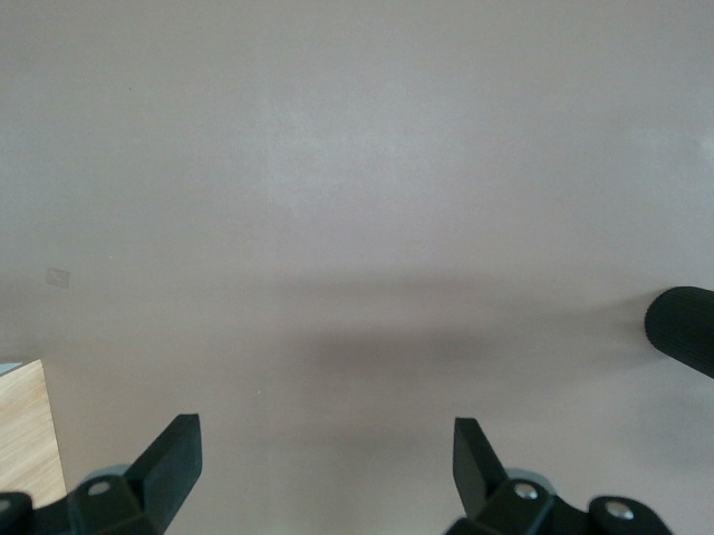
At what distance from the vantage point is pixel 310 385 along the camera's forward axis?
22.88 inches

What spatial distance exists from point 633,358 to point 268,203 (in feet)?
1.722

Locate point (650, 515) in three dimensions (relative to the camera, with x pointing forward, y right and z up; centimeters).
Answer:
(9.7, 6.6, -5.6)

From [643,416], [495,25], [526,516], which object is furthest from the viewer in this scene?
[643,416]

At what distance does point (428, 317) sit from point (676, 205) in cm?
34.6

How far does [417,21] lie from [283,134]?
0.689ft

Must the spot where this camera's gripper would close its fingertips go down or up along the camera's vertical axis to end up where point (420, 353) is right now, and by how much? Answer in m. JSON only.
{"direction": "down", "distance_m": 0.053}

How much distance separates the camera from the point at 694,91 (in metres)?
0.525

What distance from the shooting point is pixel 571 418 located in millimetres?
588

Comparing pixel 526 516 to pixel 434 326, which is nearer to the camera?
pixel 526 516

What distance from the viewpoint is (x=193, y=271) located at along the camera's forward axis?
1.834 ft

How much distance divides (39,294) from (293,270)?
33.9cm

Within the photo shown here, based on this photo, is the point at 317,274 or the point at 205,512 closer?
the point at 317,274

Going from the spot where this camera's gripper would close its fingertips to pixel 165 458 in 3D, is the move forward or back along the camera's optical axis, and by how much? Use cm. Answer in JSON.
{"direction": "back", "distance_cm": 4.2}

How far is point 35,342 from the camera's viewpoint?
0.573 metres

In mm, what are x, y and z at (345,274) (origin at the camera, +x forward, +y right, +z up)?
(559, -19, -7)

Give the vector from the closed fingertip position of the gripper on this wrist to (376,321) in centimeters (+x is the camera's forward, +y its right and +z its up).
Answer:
(40.4, 3.3, -0.9)

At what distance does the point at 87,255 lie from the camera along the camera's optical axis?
0.556 metres

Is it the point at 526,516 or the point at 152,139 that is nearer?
the point at 526,516

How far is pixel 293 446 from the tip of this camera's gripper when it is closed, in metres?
0.476

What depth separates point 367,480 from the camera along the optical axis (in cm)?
60.2

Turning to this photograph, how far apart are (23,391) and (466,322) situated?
575 millimetres

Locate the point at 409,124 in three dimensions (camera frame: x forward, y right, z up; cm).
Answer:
(53.2, 6.2, 17.9)

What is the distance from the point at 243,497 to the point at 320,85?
0.567m

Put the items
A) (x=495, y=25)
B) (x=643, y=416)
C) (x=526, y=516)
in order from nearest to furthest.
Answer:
(x=526, y=516)
(x=495, y=25)
(x=643, y=416)

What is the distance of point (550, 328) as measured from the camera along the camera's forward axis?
56.9 cm

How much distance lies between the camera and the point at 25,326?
57.0 cm
